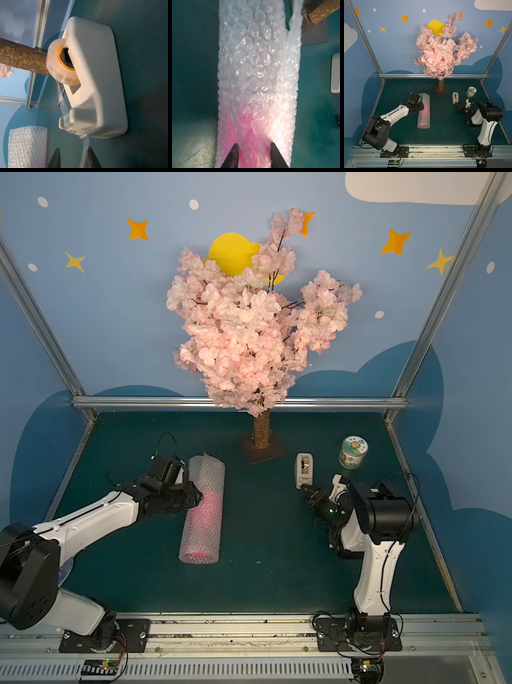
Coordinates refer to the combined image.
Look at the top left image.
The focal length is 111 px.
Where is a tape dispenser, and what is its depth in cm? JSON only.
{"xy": [97, 77], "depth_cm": 9.1}
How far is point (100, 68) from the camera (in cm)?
9.6
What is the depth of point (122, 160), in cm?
8.9
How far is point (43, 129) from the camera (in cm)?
35.3
